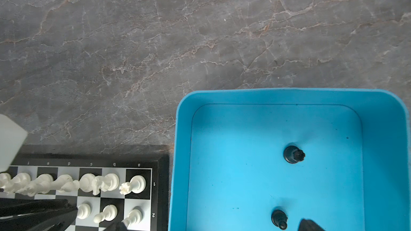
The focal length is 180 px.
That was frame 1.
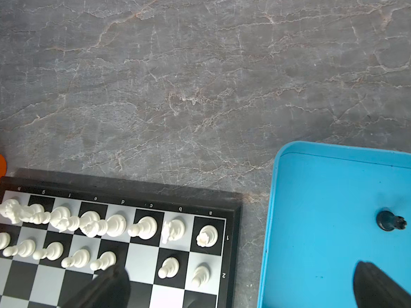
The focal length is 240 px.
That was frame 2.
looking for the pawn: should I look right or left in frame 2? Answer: left
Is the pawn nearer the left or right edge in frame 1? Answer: left
